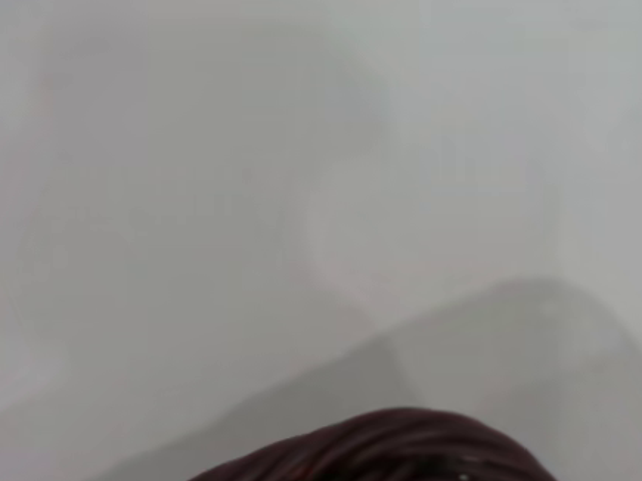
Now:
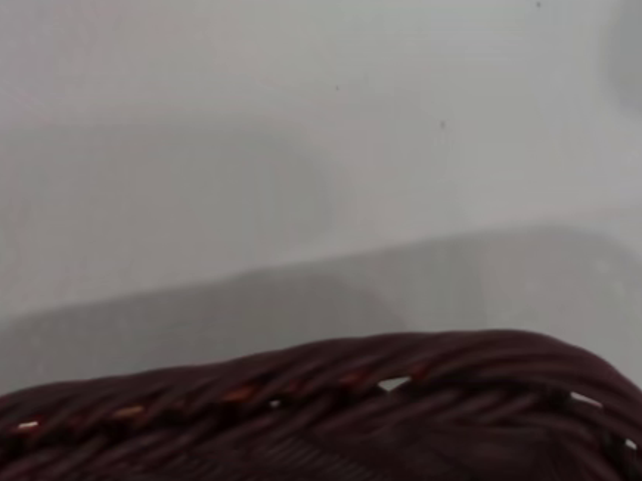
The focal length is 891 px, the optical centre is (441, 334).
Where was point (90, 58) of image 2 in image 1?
[173, 148]
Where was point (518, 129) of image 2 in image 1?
[577, 298]
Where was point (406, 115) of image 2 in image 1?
[469, 264]
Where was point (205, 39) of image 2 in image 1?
[288, 151]
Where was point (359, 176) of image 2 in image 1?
[413, 314]
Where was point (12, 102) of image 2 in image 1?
[90, 178]
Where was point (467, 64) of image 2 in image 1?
[537, 224]
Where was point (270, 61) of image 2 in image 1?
[347, 185]
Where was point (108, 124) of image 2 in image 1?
[179, 217]
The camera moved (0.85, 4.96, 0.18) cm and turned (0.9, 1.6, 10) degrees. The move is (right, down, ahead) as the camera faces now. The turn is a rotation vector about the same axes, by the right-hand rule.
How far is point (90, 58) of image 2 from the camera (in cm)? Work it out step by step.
In image 1: (173, 148)
Lens distortion: small
With the camera's turn undone = (173, 148) rotated by (-0.9, -1.6, -10) degrees = (119, 213)
Parallax in y = 213 − 58 = 155 px
Pixels from centre = 213 − 334 = -121 px
Depth = (focal length × move down − pixels from centre × move ahead) / parallax = (891 × 4.96 − (-121) × 0.18) / 155 = (4419.36 − (-21.78)) / 155 = 4441.14 / 155 = 28.7 cm
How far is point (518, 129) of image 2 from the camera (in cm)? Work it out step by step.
In image 1: (577, 298)
Lens distortion: small
With the camera's turn undone = (577, 298) rotated by (-0.9, -1.6, -10) degrees = (545, 291)
Parallax in y = 291 − 129 = 162 px
Pixels from centre = 291 − 334 = -43 px
Depth = (focal length × move down − pixels from centre × move ahead) / parallax = (891 × 4.96 − (-43) × 0.18) / 162 = (4419.36 − (-7.74)) / 162 = 4427.1 / 162 = 27.3 cm
